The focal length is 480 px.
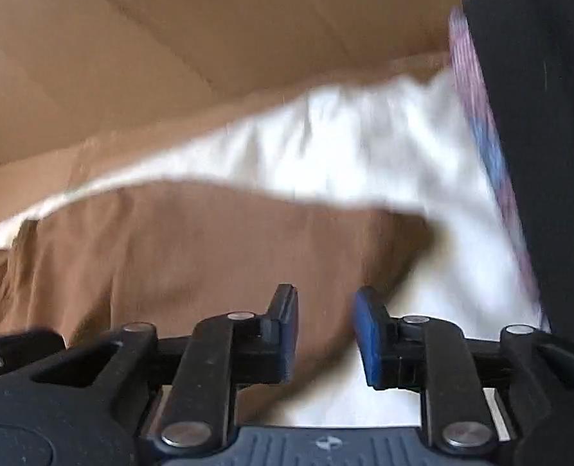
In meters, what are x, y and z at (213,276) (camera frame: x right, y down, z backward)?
(-0.039, 0.023, -0.252)

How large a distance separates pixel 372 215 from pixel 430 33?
0.411ft

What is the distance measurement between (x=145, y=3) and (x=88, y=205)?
0.165m

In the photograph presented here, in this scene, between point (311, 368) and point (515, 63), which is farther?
point (311, 368)

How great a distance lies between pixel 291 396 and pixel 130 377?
143mm

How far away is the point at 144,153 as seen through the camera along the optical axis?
39.5 centimetres

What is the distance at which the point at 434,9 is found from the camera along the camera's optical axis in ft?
0.780

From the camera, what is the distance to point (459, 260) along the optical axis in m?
0.192

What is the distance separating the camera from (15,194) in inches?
20.97

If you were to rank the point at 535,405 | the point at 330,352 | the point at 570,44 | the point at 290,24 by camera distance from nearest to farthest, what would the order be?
1. the point at 535,405
2. the point at 570,44
3. the point at 330,352
4. the point at 290,24

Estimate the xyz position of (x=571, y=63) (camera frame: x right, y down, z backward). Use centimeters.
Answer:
(6.8, -4.0, -9.6)

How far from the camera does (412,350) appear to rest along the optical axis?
9.3 cm

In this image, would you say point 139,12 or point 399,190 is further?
point 139,12

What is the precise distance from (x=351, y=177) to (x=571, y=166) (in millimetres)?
150

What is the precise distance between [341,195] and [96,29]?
23.0cm

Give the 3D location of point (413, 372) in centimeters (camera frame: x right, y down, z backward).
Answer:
(2.5, 2.9, -9.3)

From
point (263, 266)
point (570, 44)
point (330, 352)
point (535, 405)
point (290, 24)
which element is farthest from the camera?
point (290, 24)

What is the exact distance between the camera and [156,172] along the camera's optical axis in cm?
34.2

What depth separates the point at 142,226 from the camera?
0.996 feet

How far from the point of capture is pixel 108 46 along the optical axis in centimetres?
33.2

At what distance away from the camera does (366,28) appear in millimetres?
263

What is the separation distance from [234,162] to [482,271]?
16.9cm

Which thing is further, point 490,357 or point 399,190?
point 399,190
